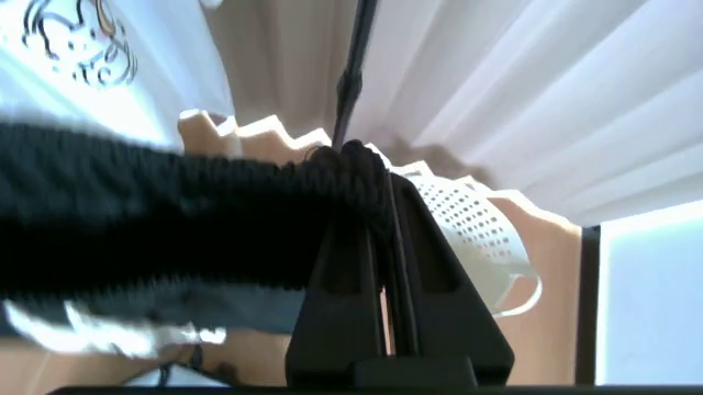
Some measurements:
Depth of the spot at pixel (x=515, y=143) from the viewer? Around 1022 mm
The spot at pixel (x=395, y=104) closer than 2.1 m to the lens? Yep
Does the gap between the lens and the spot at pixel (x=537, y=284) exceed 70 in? Nope
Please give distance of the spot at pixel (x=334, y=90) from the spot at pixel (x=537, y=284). Around 770 mm
